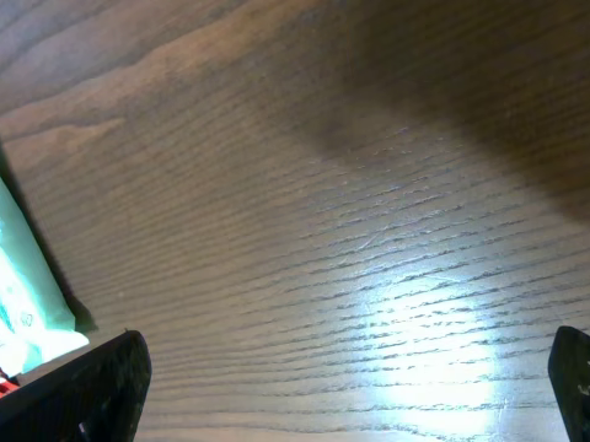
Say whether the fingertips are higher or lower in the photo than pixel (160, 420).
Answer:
higher
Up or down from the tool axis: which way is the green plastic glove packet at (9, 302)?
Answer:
down
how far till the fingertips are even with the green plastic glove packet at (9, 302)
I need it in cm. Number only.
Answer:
10.2
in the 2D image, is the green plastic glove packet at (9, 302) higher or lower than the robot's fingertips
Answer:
higher
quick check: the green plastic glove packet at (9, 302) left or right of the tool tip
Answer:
left
